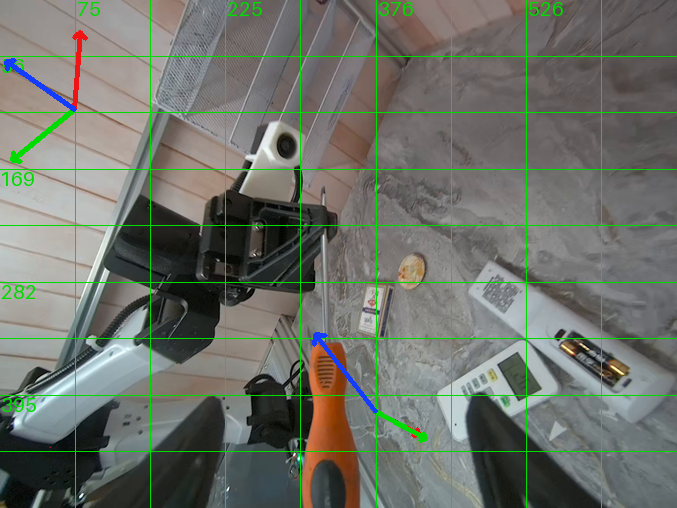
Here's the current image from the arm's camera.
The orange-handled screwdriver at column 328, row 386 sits 15.7 centimeters from the camera.
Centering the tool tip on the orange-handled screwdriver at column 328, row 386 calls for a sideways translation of 0.6 centimeters left.
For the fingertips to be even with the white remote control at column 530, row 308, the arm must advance 18.4 centimeters.
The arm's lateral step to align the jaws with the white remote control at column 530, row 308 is 20.8 centimeters right.
